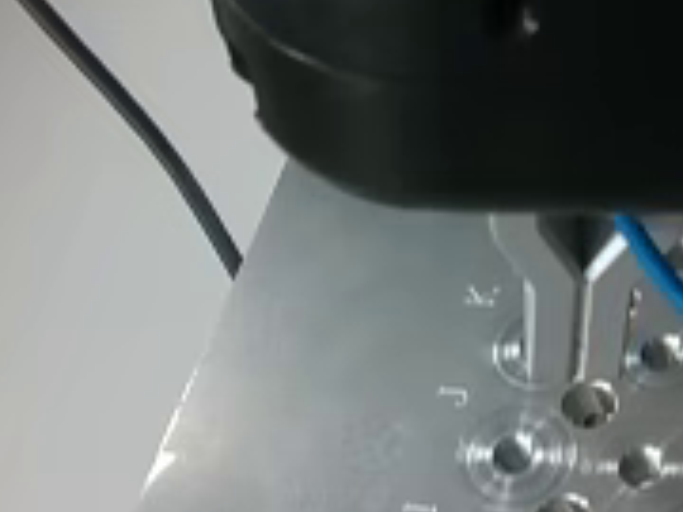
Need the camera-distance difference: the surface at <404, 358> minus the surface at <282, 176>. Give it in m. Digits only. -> -0.038
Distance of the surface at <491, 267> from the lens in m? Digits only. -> 0.199
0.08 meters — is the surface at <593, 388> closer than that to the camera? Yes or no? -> No.
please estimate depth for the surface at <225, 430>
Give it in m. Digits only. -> 0.197
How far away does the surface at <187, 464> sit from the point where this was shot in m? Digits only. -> 0.196
